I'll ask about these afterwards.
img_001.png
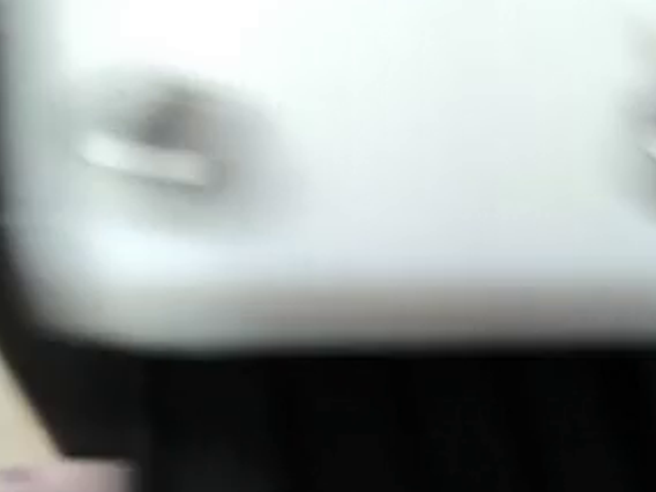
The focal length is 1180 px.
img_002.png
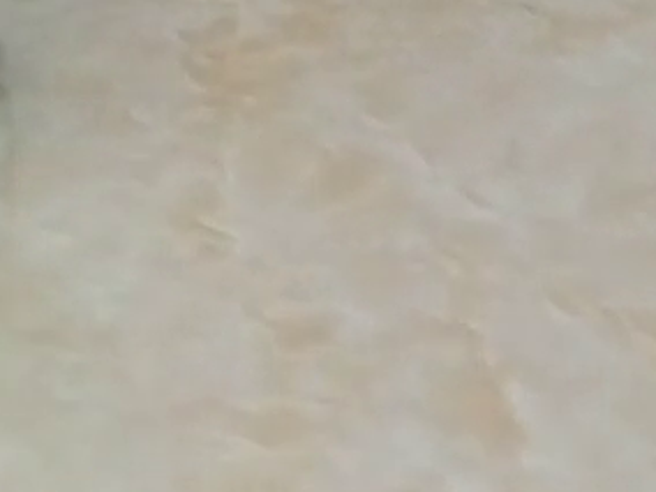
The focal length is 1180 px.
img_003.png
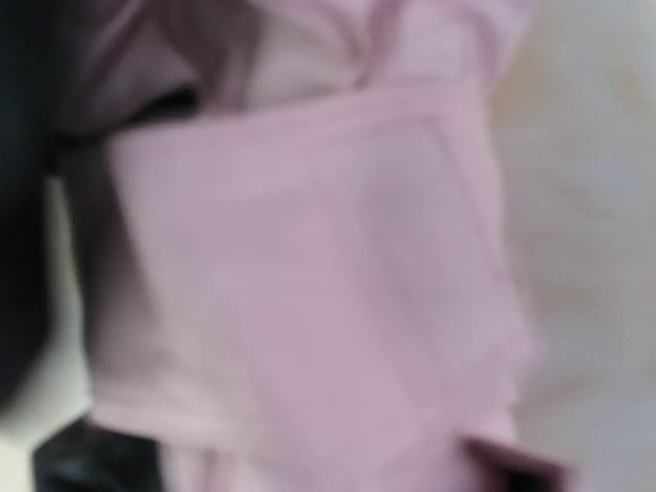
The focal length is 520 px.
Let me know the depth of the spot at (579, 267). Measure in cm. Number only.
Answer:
10.7
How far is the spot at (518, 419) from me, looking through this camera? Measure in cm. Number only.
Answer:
10.3
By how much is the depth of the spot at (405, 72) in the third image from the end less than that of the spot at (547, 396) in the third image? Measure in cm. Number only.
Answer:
3.9
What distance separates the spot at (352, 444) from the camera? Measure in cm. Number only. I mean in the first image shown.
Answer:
5.3
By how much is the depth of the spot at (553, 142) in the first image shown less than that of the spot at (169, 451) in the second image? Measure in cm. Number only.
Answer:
26.9
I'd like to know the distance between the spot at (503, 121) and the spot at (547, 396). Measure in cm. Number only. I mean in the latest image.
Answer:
6.0
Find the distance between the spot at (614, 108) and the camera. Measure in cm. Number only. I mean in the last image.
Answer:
11.0
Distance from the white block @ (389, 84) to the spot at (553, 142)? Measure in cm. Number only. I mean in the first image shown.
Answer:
0.9
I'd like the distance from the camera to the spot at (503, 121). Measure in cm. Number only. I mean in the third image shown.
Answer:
11.1
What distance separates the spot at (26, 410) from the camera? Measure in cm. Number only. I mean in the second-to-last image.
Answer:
36.5
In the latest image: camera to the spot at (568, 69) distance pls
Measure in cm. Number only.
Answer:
11.2
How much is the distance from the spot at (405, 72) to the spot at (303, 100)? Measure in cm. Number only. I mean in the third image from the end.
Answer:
0.6
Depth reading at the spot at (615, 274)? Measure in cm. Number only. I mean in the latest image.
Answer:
10.6
